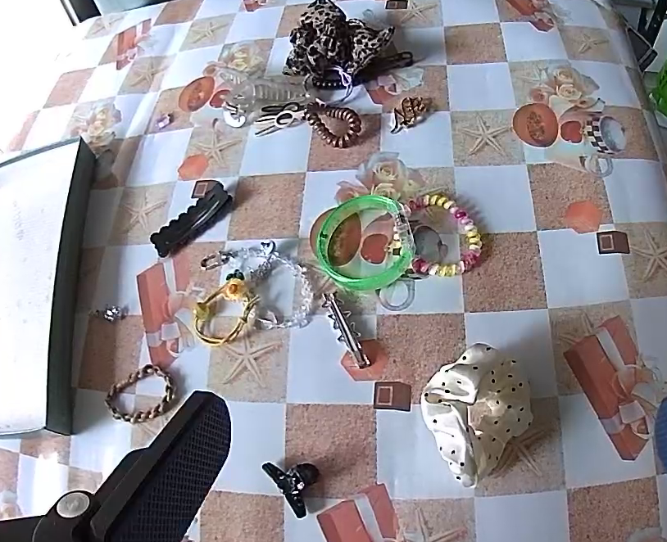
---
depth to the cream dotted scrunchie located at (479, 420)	0.271 m
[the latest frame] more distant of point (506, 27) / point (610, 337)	point (506, 27)
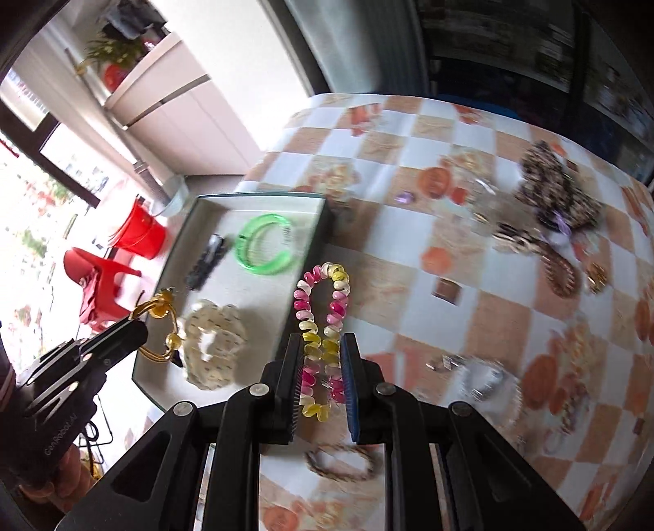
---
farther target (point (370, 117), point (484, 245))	point (370, 117)
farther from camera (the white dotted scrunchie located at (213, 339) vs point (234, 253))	point (234, 253)
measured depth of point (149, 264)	1.312 m
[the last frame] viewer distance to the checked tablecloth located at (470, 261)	0.213 m
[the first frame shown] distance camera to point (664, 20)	0.854 m
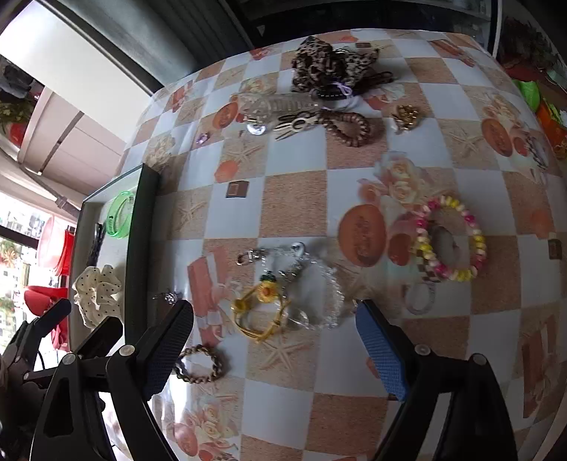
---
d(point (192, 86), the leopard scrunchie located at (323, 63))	0.292 m
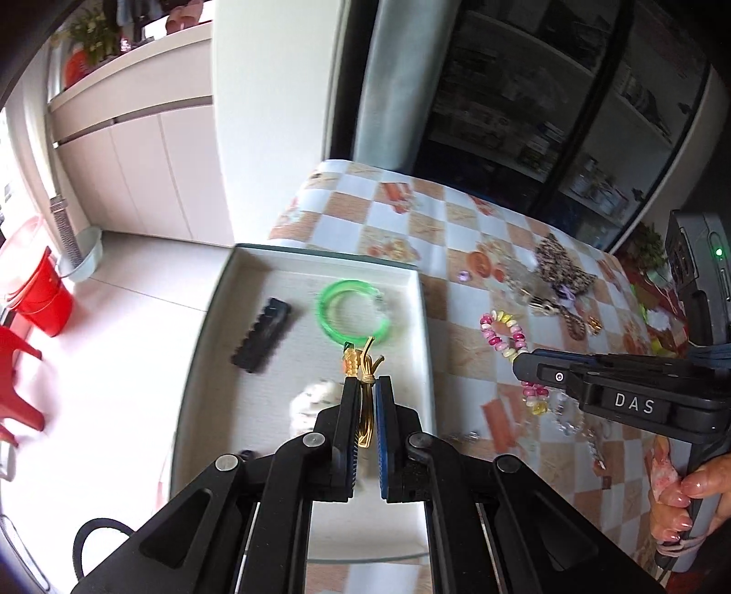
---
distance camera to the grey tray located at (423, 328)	0.266 m
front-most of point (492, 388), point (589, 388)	point (589, 388)
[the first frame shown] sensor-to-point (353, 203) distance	0.389 m
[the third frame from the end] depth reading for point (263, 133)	0.618 m
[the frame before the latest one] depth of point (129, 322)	0.198 m
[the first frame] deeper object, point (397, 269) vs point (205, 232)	point (205, 232)
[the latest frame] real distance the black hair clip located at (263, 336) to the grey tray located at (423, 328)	0.152 m
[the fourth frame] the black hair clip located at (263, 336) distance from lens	0.251 m
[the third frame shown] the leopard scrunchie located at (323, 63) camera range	0.202 m
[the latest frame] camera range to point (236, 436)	0.203 m
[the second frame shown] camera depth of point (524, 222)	0.195 m
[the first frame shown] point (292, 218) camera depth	0.410 m
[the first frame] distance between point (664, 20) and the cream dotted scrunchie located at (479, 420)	1.090 m
